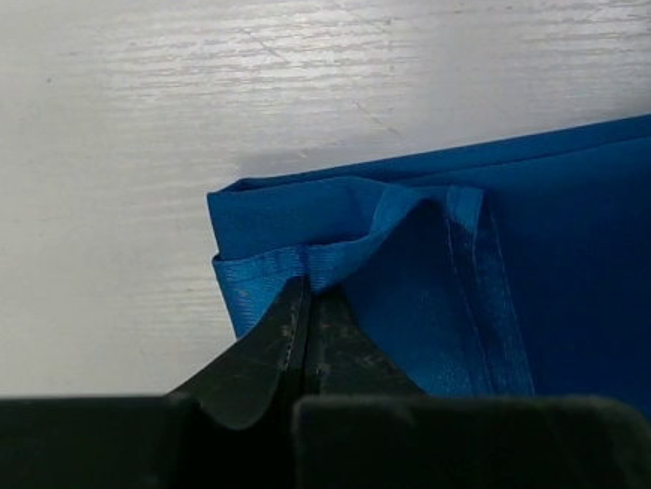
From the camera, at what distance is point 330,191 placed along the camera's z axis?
14.3cm

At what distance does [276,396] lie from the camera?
0.253ft

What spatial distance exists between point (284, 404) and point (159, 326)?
0.120 metres

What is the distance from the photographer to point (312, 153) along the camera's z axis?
0.522 feet

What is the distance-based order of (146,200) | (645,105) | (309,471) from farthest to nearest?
(146,200)
(645,105)
(309,471)

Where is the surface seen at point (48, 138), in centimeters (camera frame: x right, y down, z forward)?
(-8.3, -3.2, 17.5)

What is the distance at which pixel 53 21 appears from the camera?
164 mm

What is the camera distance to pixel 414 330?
153mm

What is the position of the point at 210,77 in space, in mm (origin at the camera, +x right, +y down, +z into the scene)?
(-31, -46, 159)

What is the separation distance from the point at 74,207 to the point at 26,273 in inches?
1.21

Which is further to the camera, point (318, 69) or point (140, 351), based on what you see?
point (140, 351)

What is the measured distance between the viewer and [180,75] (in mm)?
161

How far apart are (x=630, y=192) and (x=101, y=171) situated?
145 millimetres

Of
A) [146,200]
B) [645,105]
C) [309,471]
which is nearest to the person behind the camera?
[309,471]

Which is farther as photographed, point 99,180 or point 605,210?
point 99,180

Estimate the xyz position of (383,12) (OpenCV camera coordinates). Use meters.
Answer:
(0.014, -0.058, 0.145)

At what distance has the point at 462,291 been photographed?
14.9 centimetres

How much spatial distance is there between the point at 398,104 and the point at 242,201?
4.7 centimetres

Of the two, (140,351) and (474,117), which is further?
(140,351)

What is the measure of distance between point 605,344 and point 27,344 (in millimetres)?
180

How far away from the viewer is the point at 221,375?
0.087 meters

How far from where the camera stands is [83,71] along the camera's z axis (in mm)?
167
